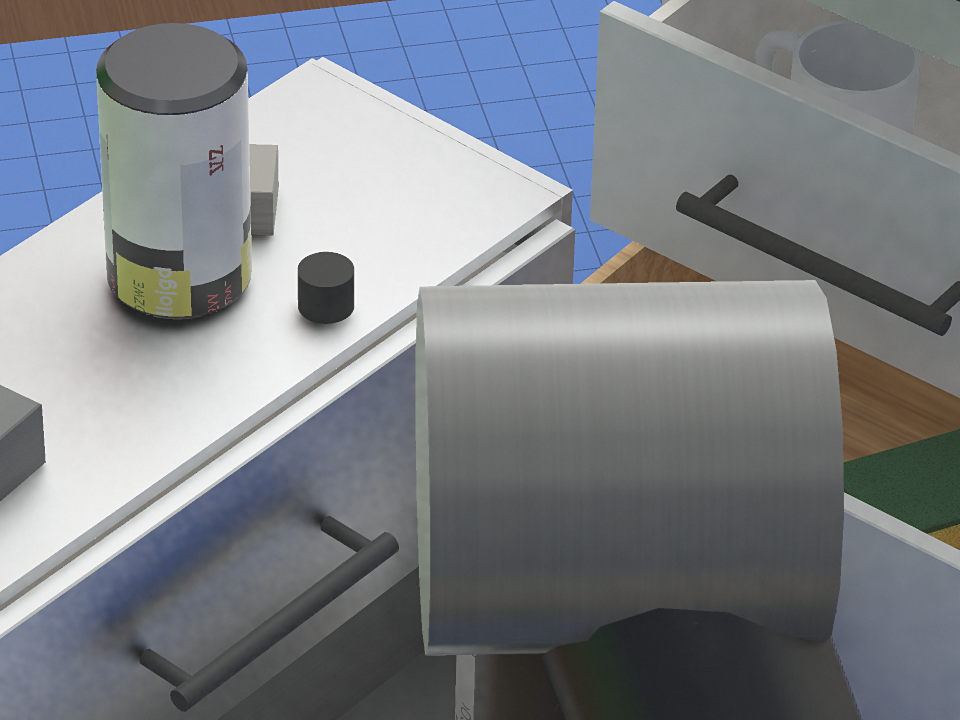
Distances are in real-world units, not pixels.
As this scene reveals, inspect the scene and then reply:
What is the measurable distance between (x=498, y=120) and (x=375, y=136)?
0.545 m

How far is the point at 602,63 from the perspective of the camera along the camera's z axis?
6.728ft

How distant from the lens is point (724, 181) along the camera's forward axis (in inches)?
79.86

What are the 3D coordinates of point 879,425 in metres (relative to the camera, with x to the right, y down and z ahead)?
(0.222, 0.036, 2.218)

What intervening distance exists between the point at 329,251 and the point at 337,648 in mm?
253

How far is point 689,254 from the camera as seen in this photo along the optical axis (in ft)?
6.835

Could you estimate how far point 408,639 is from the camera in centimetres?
205.2

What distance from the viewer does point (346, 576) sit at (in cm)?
178.1

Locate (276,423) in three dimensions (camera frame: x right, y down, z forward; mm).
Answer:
(-90, 28, 1759)

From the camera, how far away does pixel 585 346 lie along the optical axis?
3.759ft

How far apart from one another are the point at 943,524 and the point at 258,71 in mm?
601

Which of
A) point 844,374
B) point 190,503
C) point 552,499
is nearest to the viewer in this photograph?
point 552,499

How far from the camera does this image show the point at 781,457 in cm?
113.5

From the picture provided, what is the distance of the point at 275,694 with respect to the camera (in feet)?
6.469

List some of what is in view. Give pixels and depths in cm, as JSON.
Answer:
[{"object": "can", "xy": [175, 170], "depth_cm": 173.9}]

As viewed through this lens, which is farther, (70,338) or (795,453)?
(70,338)

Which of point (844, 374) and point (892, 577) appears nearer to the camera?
point (892, 577)

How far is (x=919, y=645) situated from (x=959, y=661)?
2.3cm
